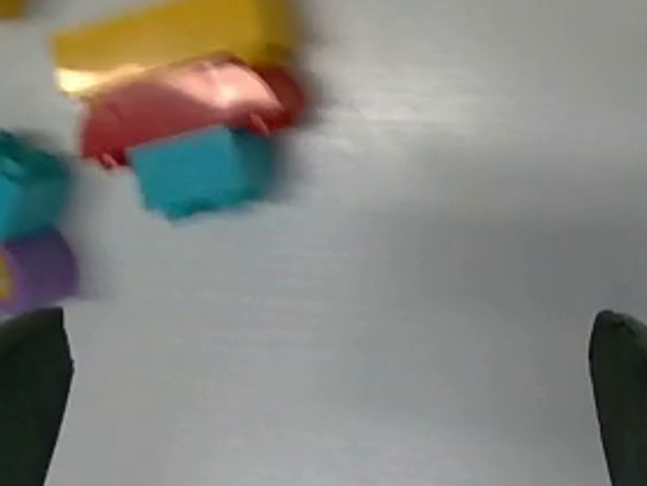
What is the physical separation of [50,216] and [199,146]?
0.229 feet

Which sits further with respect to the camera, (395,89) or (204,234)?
(204,234)

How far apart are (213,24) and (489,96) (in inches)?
3.24

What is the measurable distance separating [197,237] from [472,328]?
0.09 meters

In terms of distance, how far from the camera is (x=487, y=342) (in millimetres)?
279

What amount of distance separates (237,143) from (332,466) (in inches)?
4.36

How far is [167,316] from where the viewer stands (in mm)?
304

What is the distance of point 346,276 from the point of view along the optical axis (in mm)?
287

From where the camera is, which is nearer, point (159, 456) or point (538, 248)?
point (538, 248)

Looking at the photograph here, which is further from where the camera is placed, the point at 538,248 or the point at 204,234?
the point at 204,234

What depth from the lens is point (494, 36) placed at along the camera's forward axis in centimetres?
26.5

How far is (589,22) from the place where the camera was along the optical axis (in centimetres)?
25.7

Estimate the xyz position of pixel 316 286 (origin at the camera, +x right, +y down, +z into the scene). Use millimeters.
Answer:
(-2, 13, 290)

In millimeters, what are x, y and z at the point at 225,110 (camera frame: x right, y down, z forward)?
(-27, -37, 256)

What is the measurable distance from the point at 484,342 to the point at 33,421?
168 millimetres

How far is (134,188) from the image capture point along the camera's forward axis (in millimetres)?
300

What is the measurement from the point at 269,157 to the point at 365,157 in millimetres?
29

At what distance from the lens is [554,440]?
0.28 meters

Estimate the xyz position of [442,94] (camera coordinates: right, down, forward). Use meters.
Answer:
(0.036, -0.044, 0.271)

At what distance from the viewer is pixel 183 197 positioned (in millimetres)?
263

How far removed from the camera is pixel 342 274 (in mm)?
287
